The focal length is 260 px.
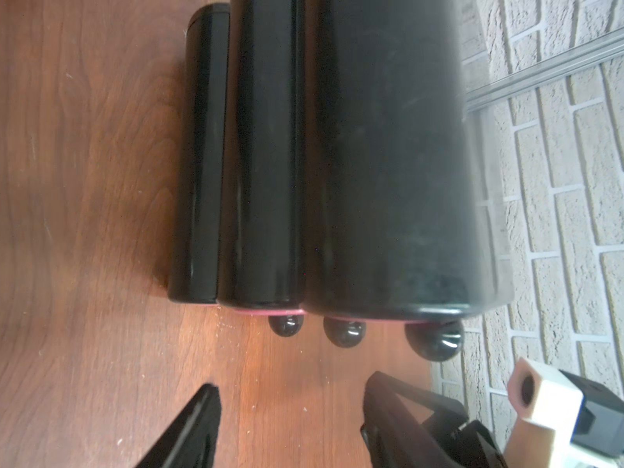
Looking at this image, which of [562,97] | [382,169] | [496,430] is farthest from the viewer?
[562,97]

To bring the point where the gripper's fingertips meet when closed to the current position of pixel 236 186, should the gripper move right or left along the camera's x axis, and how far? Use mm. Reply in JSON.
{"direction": "left", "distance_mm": 31}

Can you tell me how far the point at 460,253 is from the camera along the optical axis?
0.254 ft

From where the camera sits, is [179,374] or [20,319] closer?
[20,319]

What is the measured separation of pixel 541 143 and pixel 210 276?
28.52 inches

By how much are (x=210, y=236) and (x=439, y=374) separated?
67.4 centimetres

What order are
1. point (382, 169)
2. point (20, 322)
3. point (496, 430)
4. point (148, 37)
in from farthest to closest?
1. point (496, 430)
2. point (148, 37)
3. point (20, 322)
4. point (382, 169)

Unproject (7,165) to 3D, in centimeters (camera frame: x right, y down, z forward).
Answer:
(-15.9, -3.3, 12.6)

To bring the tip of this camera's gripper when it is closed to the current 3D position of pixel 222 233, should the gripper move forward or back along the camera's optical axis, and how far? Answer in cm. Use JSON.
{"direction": "forward", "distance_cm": 3.4}

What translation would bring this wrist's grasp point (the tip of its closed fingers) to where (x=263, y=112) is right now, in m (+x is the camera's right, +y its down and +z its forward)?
(-0.017, -0.107, 0.032)

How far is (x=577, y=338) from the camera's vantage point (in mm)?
500

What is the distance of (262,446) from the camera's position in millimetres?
229

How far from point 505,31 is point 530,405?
61.8 centimetres

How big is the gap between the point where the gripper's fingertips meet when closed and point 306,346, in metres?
0.205

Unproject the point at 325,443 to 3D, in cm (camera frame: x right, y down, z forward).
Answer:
(1.5, 22.5, 29.6)

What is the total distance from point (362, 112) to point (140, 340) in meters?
0.182

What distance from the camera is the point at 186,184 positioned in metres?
0.157

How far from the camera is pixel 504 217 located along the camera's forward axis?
1.977 feet

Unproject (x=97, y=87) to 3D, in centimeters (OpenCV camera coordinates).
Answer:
(-14.0, -8.9, 16.3)

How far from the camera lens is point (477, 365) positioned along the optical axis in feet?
1.915

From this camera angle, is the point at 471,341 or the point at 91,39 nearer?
the point at 91,39

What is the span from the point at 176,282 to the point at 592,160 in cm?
73.8

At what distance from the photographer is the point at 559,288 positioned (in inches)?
20.72

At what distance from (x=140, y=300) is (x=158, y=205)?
0.063 metres

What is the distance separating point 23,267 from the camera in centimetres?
12.6

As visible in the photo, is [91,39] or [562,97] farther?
[562,97]

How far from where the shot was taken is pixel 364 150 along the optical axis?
0.083 meters
